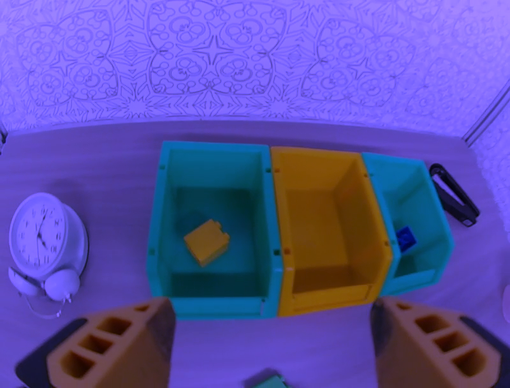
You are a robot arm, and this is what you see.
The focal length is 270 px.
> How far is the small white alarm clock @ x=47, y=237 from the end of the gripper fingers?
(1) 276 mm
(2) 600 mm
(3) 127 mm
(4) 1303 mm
1
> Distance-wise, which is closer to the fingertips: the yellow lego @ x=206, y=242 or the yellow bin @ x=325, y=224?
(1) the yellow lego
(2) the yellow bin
1
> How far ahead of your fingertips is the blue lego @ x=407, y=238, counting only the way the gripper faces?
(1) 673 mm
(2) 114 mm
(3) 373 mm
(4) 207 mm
4
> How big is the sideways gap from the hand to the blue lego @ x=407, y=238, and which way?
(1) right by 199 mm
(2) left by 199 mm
1
